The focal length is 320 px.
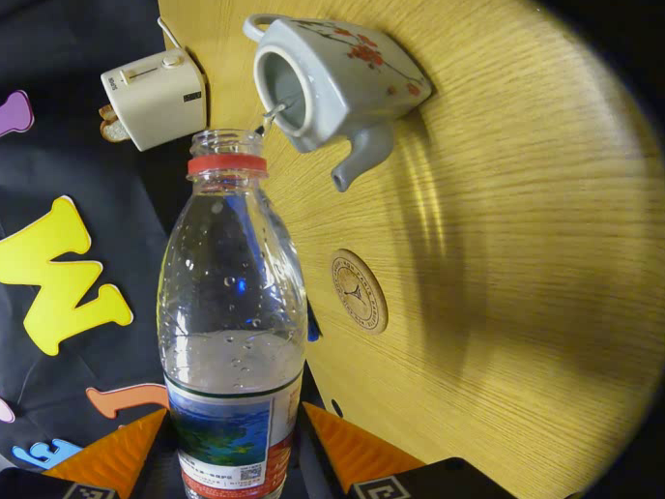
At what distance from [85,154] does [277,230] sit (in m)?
0.55

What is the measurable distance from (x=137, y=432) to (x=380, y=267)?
0.23m

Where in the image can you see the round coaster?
[360,291]

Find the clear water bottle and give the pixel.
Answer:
(231,315)

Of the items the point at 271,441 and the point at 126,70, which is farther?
the point at 126,70

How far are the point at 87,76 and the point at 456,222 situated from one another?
68.3 centimetres

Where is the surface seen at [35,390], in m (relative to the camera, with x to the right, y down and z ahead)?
(-0.671, 0.373, 0.393)

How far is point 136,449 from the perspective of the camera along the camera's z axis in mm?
68

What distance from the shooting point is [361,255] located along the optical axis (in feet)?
0.97

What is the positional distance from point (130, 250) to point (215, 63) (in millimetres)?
387

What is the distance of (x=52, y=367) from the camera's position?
412 mm

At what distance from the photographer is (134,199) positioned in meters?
0.45

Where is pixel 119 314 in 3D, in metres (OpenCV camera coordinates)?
(-0.390, 0.134, 0.460)

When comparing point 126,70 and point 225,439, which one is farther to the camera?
point 126,70

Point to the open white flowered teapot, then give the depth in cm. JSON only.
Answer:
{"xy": [335, 73], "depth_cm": 9.5}

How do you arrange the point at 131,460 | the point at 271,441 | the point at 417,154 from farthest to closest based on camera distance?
the point at 417,154 → the point at 271,441 → the point at 131,460

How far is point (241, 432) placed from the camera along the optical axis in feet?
0.27

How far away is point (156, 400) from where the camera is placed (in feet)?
1.68

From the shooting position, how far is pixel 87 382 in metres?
0.45

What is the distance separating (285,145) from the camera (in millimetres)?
321
